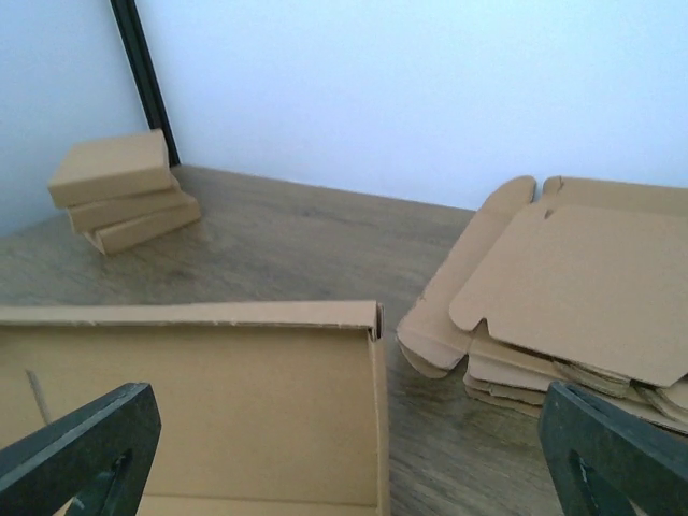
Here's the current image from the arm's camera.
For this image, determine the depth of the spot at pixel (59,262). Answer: The range from the camera to the spot at pixel (59,262) is 523 mm.
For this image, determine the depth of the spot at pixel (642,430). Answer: The range from the camera to the spot at pixel (642,430) is 71 mm.
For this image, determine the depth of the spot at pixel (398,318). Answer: The range from the camera to the spot at pixel (398,318) is 382 mm.
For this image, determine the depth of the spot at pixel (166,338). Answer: The range from the camera to the spot at pixel (166,338) is 211 mm.
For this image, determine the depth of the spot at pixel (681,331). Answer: The range from the camera to the spot at pixel (681,331) is 289 mm.
